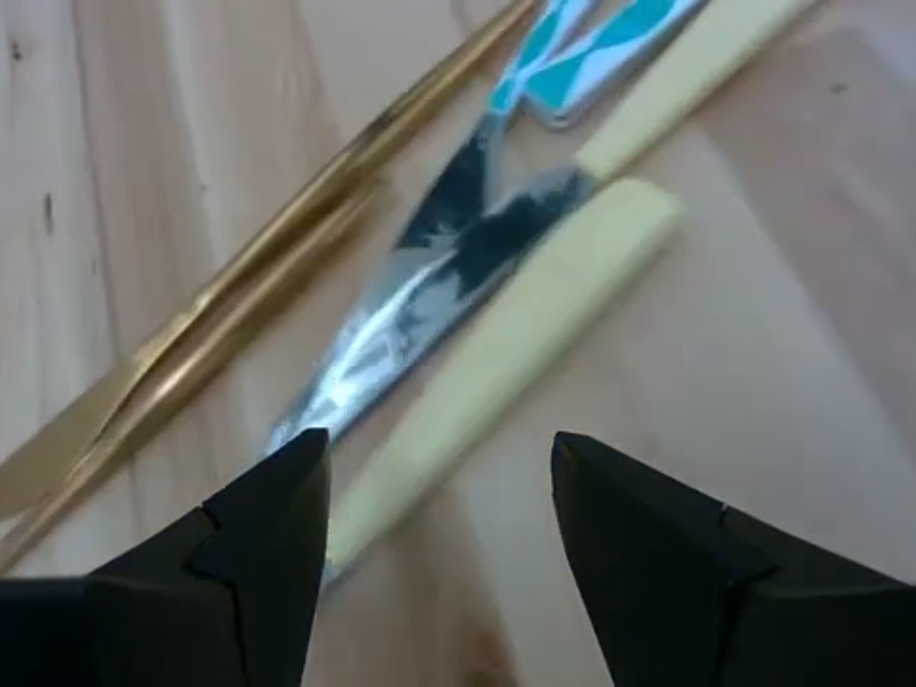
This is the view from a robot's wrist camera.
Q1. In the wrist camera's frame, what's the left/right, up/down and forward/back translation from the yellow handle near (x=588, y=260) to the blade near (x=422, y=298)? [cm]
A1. left: 3.4; down: 0.7; forward: 1.8

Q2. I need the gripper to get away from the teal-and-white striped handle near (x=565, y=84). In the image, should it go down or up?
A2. down

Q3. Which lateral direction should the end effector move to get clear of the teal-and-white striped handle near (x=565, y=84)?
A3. left

